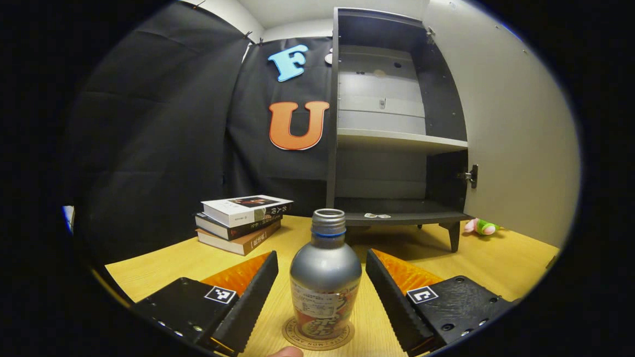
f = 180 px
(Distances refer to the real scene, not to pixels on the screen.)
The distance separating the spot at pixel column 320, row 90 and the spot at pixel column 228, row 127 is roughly 534 mm.
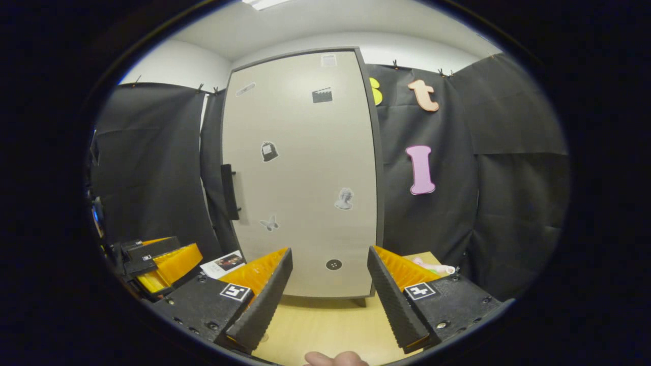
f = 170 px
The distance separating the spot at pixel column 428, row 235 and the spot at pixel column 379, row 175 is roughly 663 mm.
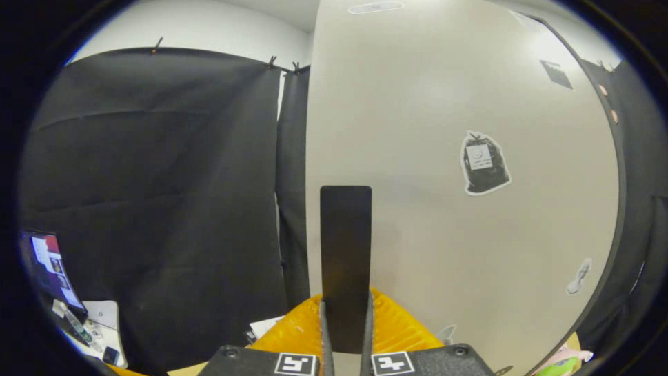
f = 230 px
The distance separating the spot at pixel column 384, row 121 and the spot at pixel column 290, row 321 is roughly 164 mm.
